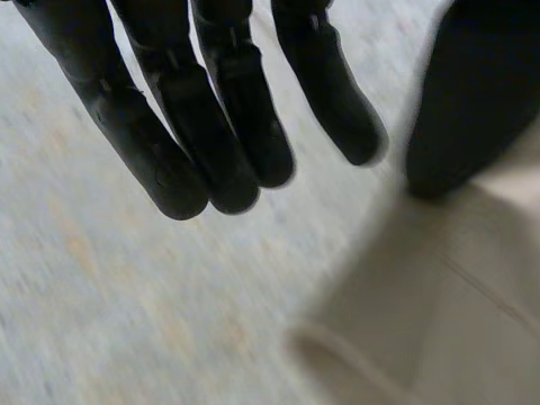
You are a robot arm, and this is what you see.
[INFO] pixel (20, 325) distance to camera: 46.2 cm
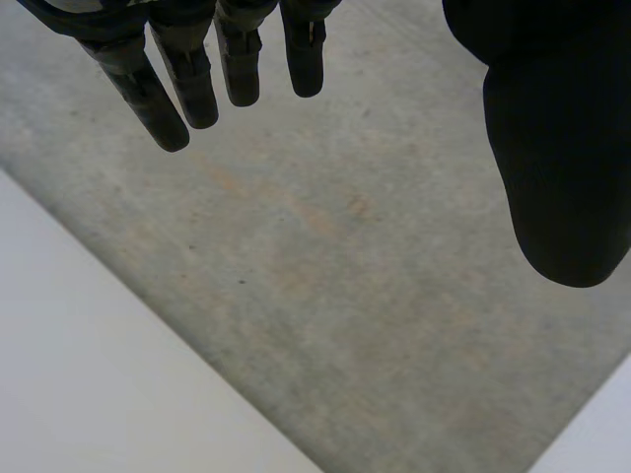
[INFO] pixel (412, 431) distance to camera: 52.6 cm
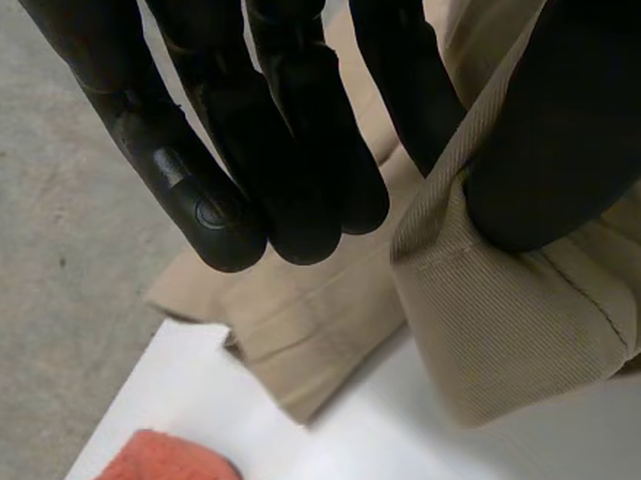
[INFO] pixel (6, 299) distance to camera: 48.6 cm
